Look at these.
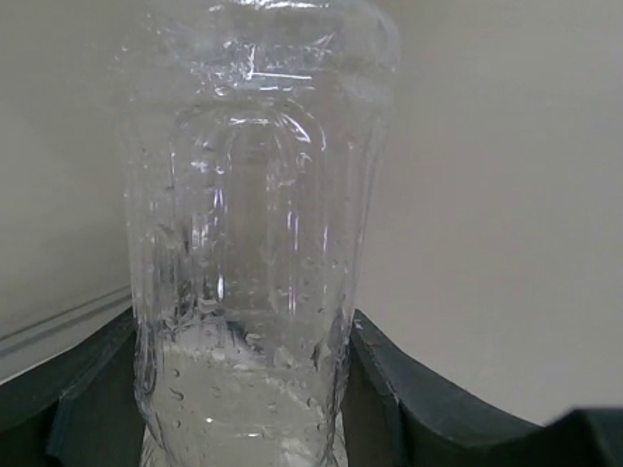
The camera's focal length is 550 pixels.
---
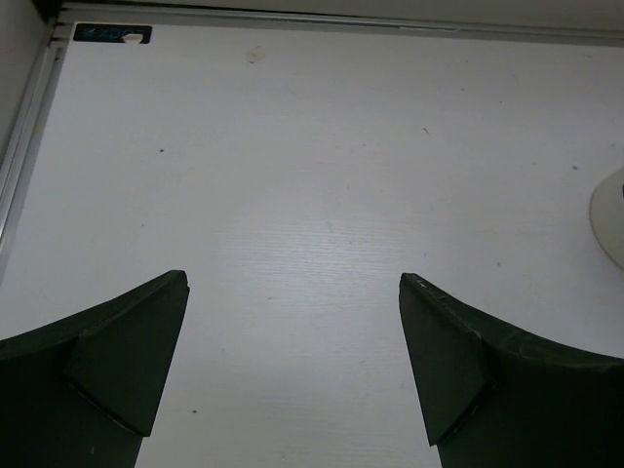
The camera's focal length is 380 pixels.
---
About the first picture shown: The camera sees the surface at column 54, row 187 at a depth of four hundred forty-eight millimetres.
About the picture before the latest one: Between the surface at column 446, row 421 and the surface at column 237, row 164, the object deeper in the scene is the surface at column 237, row 164.
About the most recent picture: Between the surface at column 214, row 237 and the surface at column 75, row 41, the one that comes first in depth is the surface at column 214, row 237.
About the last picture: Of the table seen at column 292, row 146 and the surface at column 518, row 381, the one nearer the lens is the surface at column 518, row 381.
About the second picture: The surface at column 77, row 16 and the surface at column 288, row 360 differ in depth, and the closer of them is the surface at column 288, row 360.
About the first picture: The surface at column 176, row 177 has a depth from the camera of one hundred forty-four millimetres.
